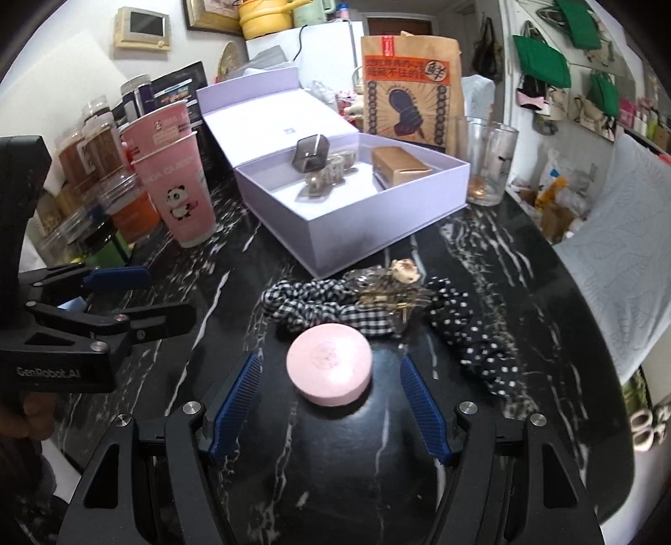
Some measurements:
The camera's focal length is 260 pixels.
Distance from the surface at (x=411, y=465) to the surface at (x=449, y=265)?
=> Approx. 6.7 inches.
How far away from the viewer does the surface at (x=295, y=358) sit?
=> Approx. 5.8 inches.
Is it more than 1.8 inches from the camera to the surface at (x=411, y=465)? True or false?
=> True.
